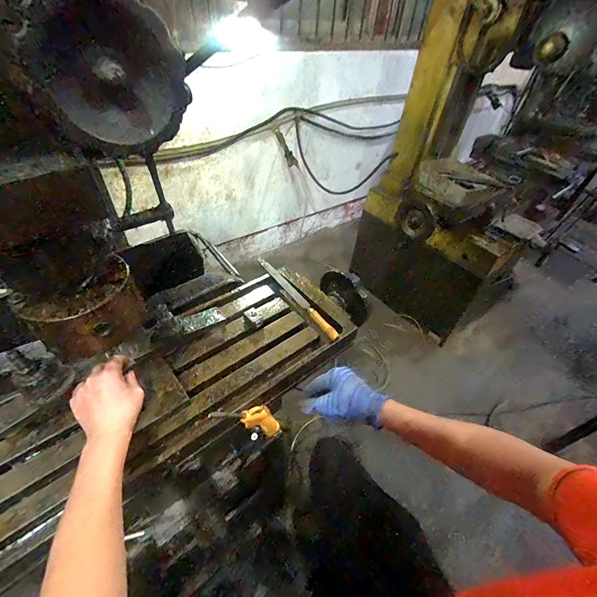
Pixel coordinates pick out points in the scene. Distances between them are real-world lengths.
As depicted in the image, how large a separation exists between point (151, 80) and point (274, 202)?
1.880 metres

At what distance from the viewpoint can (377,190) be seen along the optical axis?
1719 mm

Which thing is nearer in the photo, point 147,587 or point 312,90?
point 147,587

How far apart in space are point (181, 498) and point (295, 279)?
47.0 centimetres

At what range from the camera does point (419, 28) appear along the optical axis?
5.830 feet

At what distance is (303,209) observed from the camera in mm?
2201

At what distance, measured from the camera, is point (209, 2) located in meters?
0.734

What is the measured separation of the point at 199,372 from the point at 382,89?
229.3 centimetres

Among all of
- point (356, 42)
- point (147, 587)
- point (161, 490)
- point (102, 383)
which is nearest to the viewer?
point (102, 383)

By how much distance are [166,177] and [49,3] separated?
146.2 cm

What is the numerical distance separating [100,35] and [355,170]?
2579 mm

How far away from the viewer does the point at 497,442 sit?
39.6 centimetres

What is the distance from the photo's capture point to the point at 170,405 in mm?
480

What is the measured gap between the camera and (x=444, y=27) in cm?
111.8

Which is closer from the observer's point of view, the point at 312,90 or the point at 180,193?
the point at 180,193

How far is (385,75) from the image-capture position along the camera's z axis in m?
2.010

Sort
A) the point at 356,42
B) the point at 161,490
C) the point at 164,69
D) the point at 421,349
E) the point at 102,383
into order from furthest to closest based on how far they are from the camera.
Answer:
the point at 356,42
the point at 421,349
the point at 161,490
the point at 102,383
the point at 164,69

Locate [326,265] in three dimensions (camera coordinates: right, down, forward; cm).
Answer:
(23.4, -27.1, 258.0)

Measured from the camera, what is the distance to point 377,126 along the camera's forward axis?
2.183 m

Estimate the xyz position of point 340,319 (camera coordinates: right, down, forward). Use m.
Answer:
(0.086, 0.042, 0.631)

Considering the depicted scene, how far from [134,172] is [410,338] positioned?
1.457 metres

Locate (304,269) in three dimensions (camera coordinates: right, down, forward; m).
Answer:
(0.051, -0.241, 2.541)

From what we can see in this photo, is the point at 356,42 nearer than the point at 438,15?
No
